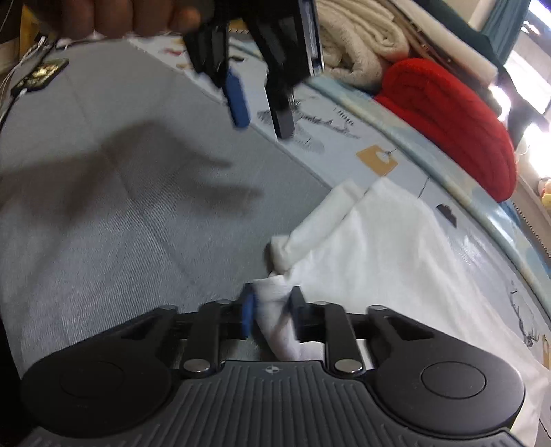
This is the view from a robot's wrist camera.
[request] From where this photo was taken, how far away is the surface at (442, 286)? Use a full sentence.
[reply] Seen from the camera, the surface at (442, 286) lies at a depth of 0.228 meters.
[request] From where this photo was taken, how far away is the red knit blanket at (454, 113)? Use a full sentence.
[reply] Seen from the camera, the red knit blanket at (454, 113) lies at a depth of 0.567 meters.
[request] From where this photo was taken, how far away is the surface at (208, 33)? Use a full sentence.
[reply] Seen from the camera, the surface at (208, 33) lies at a depth of 0.146 meters.
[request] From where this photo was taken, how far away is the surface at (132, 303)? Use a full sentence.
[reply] Seen from the camera, the surface at (132, 303) lies at a depth of 0.137 meters.
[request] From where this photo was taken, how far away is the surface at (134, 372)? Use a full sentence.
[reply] Seen from the camera, the surface at (134, 372) lies at a depth of 0.049 meters.
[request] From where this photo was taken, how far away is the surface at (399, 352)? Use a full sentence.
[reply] Seen from the camera, the surface at (399, 352) lies at a depth of 0.058 meters.
